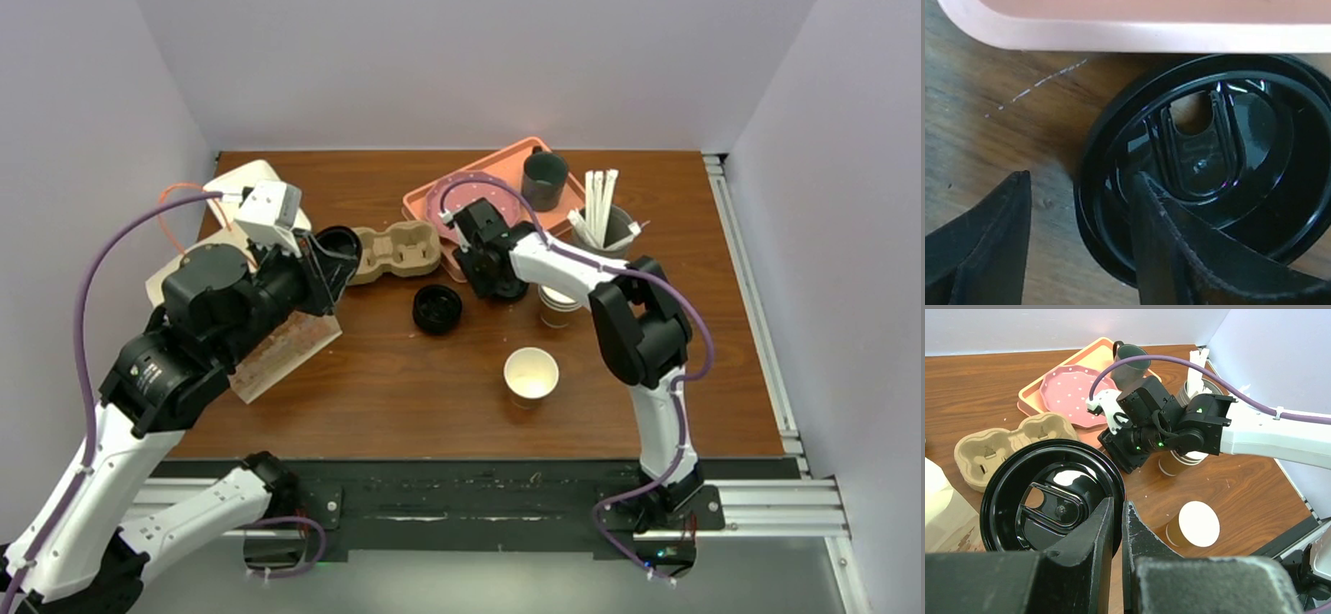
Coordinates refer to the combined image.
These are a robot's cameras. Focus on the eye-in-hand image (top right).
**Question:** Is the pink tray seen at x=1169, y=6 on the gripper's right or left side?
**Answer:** right

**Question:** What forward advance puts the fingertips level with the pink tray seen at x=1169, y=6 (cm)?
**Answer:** 1.5 centimetres

